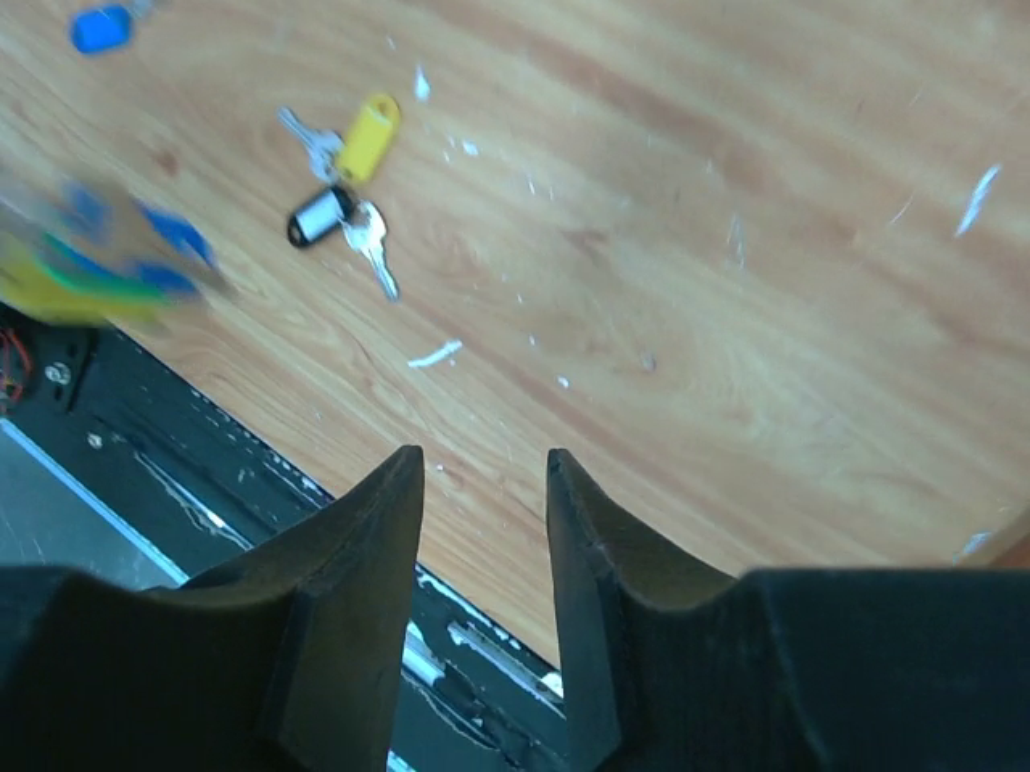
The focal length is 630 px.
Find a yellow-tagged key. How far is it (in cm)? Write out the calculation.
Position in the image: (374, 129)
Endpoints: (344, 180), (392, 98)
Size in the image = √((392 - 344)² + (180 - 98)²) = 95 px
Physical size ≈ 4.9 cm
Distance from the camera = focal length · physical size / size in the image = 630 · 4.9 / 95 = 32.5 cm
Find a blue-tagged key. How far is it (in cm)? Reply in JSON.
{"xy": [105, 28], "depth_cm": 37.3}
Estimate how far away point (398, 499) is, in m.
0.113
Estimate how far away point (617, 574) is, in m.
0.075
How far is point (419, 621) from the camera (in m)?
0.367
